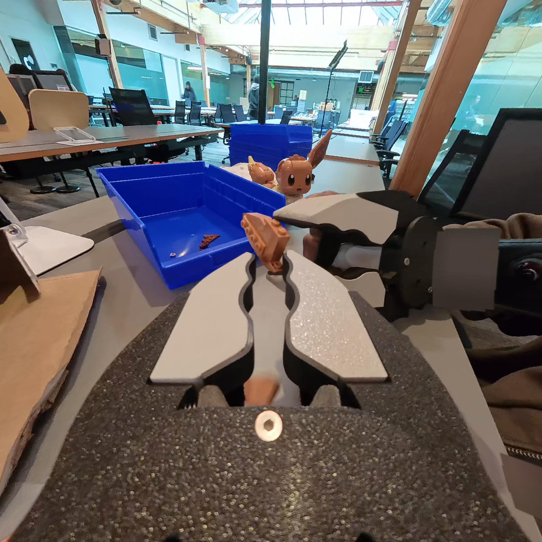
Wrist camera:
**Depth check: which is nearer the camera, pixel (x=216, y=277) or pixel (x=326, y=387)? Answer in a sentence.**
Pixel (x=326, y=387) sits closer.

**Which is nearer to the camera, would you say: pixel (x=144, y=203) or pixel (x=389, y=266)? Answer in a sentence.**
Pixel (x=389, y=266) is in front.

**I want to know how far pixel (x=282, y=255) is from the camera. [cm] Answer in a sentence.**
The depth is 12.3 cm.

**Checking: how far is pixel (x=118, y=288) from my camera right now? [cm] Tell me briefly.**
Depth: 30.9 cm.

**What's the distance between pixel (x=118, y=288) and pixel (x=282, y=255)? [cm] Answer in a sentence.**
It's about 28.6 cm.

